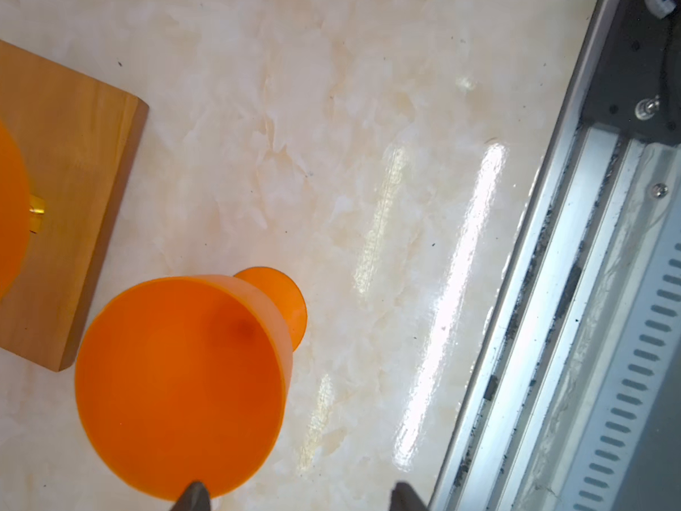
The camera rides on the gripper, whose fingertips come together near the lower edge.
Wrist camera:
Which way should I jog the tool to line it up with the metal rail at pixel (592,359), left or right?
1: right
2: left
1
How much further along its pointing direction must the tool tip go to reach the level of the metal rail at pixel (592,359)?
1: 8.5 cm
2: 17.1 cm
2
